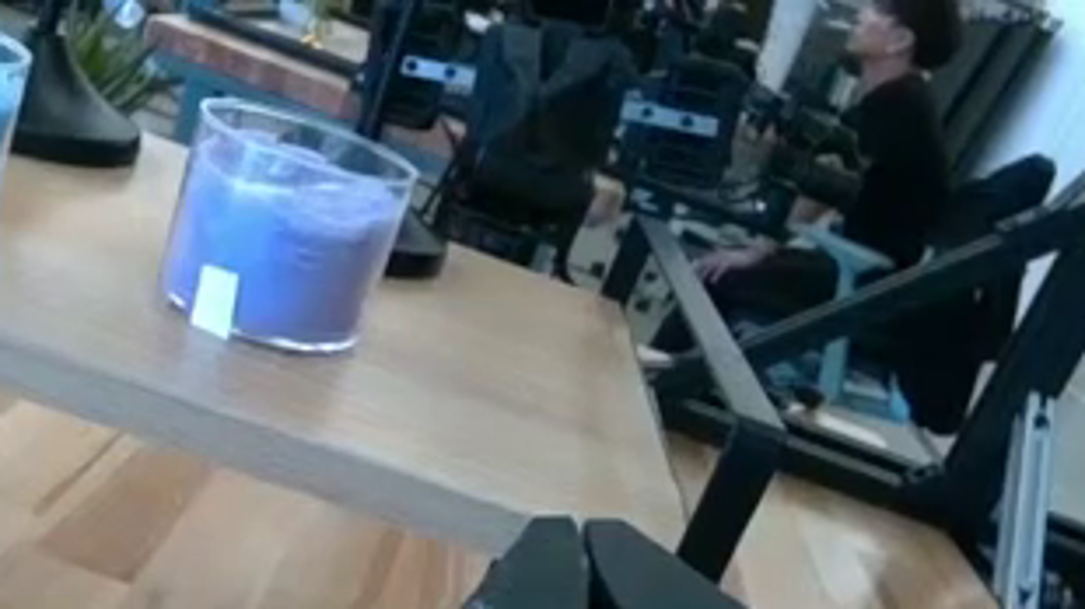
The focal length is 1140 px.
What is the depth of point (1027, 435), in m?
0.713
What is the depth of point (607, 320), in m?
0.400
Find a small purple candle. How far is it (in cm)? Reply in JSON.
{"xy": [299, 190], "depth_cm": 25.3}
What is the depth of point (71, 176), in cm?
33.3
